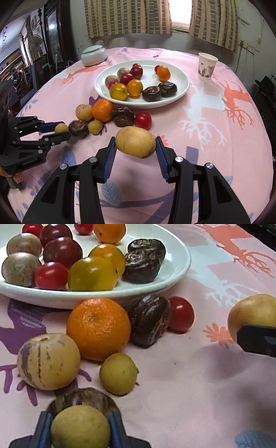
I want to know how far the small yellow-green fruit at pixel column 80, row 436 is from the striped pale fruit at pixel column 48, row 362.
[a] 11.6 cm
[b] 6.1 cm
[c] 22.1 cm
[b] 6.1 cm
I want to know how far the small yellow fruit at pixel column 118, row 374 is from the surface at column 158, row 355.
[a] 2.6 cm
[b] 5.5 cm
[b] 5.5 cm
I want to know how far the red tomato at pixel column 181, row 314 is from the surface at column 171, row 404.
[a] 12.2 cm
[b] 8.2 cm
[b] 8.2 cm
I want to know how far the surface at column 203, row 401 is from the surface at column 218, row 270.
[a] 22.0 cm
[b] 11.9 cm
[c] 40.6 cm
[a] 22.0 cm
I want to know how far the surface at column 247, row 408 is from the surface at column 48, row 263.
[a] 14.6 cm
[b] 21.2 cm
[b] 21.2 cm
Say whether the small yellow fruit at pixel column 118, row 374 sits closer to the lens than the small yellow-green fruit at pixel column 80, row 436 does.
[a] No
[b] Yes
[a] No
What's the distance from my viewpoint to the red tomato at pixel column 181, row 314?
[a] 22.3 cm
[b] 10.2 cm
[c] 106.4 cm
[d] 48.7 cm
[a] 22.3 cm
How far away from the viewer does the surface at column 48, row 263 sit?
[a] 10.1 cm
[b] 100.8 cm
[c] 21.7 cm
[d] 46.7 cm
[c] 21.7 cm
